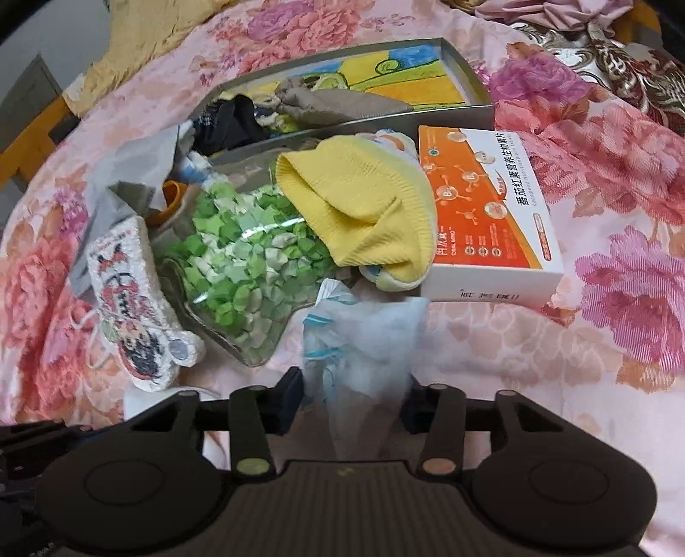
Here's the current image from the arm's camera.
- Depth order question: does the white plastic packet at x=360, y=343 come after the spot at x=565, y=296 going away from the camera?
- no
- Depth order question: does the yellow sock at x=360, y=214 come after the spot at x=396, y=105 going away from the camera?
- no
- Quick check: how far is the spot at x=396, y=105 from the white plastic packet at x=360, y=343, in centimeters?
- 23.8cm
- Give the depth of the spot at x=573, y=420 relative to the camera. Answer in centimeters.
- 11.5cm
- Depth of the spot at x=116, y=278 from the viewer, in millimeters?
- 146mm
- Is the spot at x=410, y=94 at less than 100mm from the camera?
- no
